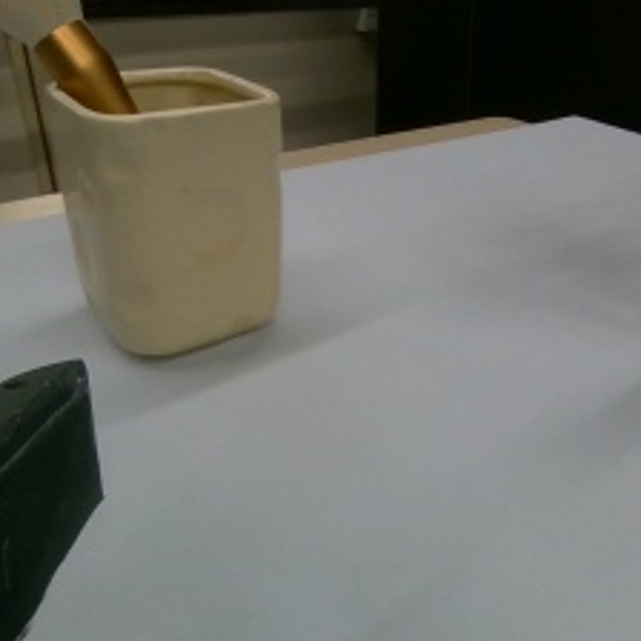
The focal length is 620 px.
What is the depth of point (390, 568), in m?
0.20
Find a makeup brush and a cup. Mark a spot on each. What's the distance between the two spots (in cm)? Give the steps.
Makeup brush: pixel (93, 84), depth ~ 25.2 cm
Cup: pixel (167, 170), depth ~ 23.3 cm
Offset across the image ~ 5.3 cm
Depth offset = 25.2 - 23.3 = 1.9 cm
Total distance = sqrt(offset across the image**2 + depth offset**2) = sqrt(5.3**2 + 1.9**2) = 5.6 cm
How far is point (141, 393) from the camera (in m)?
0.26
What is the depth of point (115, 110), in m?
0.26
